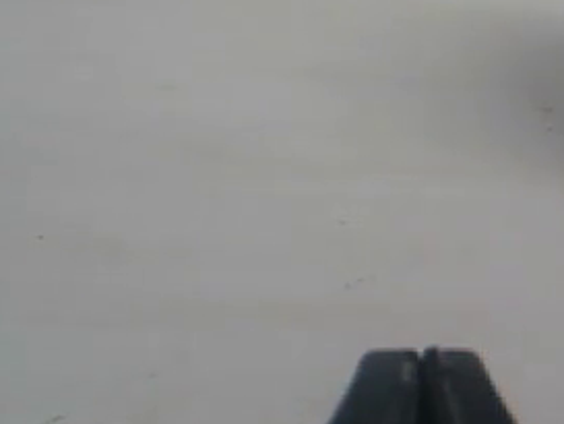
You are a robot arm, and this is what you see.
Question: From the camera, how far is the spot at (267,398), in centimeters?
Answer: Depth: 34.8 cm.

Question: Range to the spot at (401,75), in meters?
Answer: Maybe 0.501 m.

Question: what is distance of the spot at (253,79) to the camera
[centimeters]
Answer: Looks like 50.0 cm.

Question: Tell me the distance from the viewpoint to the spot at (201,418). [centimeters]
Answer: The camera is 34.3 cm from the spot at (201,418).

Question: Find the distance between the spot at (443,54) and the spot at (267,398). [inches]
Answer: Estimated: 9.4 in.

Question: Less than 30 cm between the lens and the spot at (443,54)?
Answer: nope

